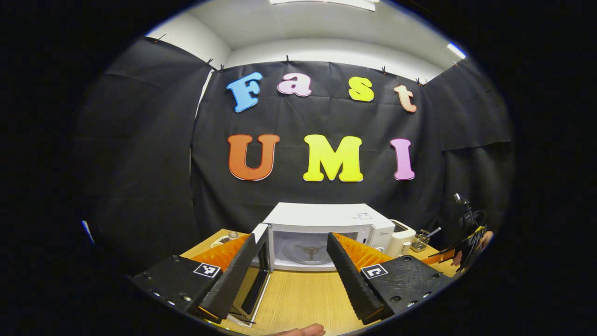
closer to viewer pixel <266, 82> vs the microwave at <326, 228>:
the microwave at <326, 228>
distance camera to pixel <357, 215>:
0.454m
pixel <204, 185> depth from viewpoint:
0.777m
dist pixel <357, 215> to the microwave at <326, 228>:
0.147m
